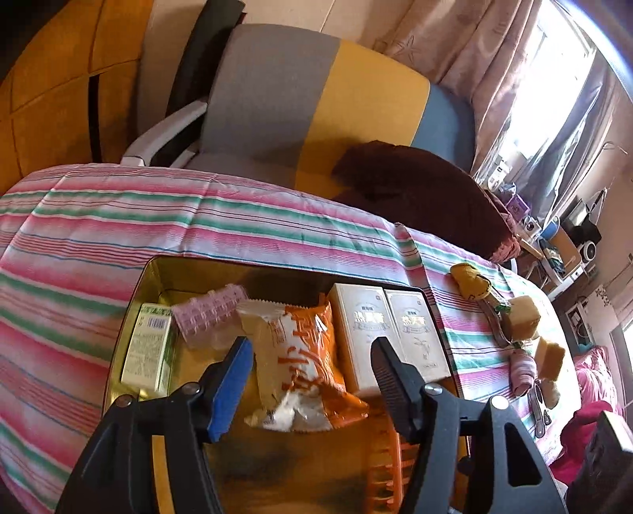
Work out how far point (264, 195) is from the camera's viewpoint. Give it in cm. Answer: Approximately 34.7 centimetres
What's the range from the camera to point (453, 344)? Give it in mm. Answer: Approximately 282 millimetres
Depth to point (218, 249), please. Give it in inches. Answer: Approximately 10.3 inches
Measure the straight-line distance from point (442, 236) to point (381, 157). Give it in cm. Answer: Approximately 31.1 centimetres
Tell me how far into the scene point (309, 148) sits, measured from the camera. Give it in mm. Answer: Approximately 773 millimetres
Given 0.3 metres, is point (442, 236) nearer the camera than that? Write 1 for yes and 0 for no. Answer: 0
